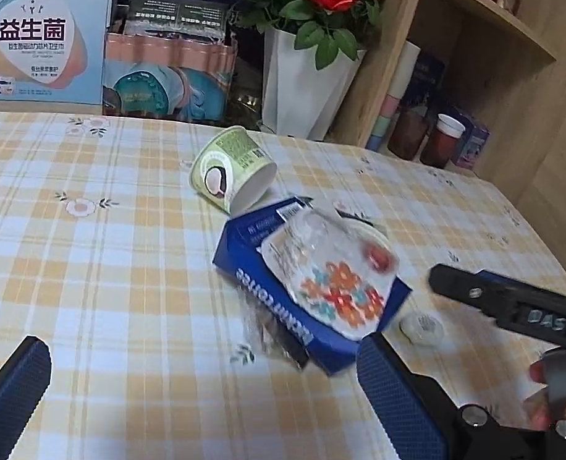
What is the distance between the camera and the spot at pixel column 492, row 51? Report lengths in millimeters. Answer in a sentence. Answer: From where the picture was taken, the spot at pixel column 492, row 51 is about 786 mm away.
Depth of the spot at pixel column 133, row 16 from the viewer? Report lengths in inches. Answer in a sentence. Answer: The distance between the lens and the spot at pixel column 133, row 16 is 21.9 in.
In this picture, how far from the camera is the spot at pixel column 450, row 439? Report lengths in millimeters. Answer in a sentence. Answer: The camera sees the spot at pixel column 450, row 439 at a depth of 68 mm.
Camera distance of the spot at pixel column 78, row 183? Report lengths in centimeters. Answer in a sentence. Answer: The depth of the spot at pixel column 78, row 183 is 36.5 cm.
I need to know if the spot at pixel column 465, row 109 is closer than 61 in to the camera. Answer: yes
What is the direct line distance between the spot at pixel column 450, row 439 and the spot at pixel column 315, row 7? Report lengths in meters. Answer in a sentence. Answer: The spot at pixel column 450, row 439 and the spot at pixel column 315, row 7 sit about 0.545 m from each other.
